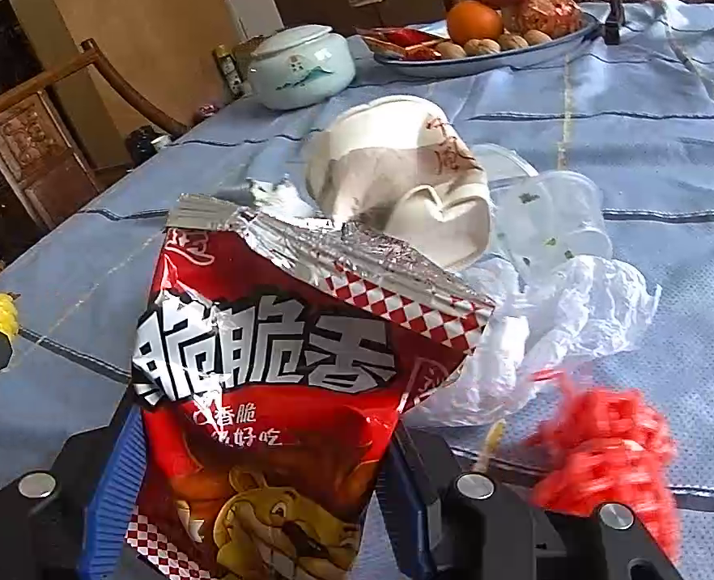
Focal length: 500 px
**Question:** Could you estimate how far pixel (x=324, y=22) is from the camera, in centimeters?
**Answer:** 232.8 cm

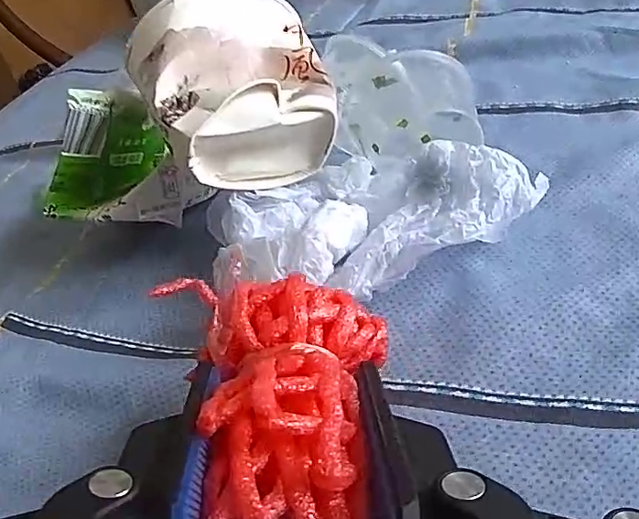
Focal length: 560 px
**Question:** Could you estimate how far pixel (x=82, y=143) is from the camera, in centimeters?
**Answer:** 22.9 cm

